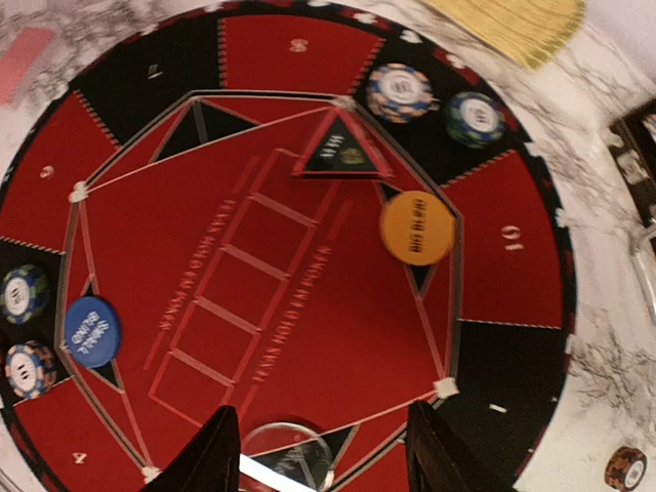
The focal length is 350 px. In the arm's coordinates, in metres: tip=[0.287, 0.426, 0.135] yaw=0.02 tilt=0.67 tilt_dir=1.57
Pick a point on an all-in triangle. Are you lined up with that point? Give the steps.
All-in triangle: pixel (340, 151)
Where the gripper would land, going straight down: (318, 370)
Gap right in the image ~ 0.017 m
Gap up in the image ~ 0.142 m
Image right, in the arm's axes = (cos(yaw), sin(yaw)) = (cos(0.02), sin(0.02)) = (1.000, 0.020)
Image up, in the arm's axes = (-sin(yaw), cos(yaw)) = (-0.020, 1.000)
Move = gap right * image right + gap up * image up = 0.017 * (1.000, 0.020) + 0.142 * (-0.020, 1.000) = (0.014, 0.142) m
New position = tip + move = (0.287, 0.426) + (0.014, 0.142) = (0.301, 0.568) m
Length of the move = sqrt(0.014**2 + 0.142**2) = 0.143 m
Lined up (within 0.02 m)? 0.143 >= 0.02, so no
